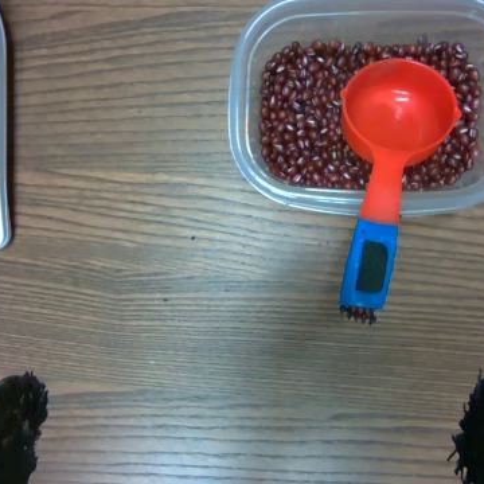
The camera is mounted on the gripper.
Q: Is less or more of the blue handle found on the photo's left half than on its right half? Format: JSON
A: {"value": "less"}
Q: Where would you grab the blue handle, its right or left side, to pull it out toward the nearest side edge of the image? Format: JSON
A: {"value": "right"}
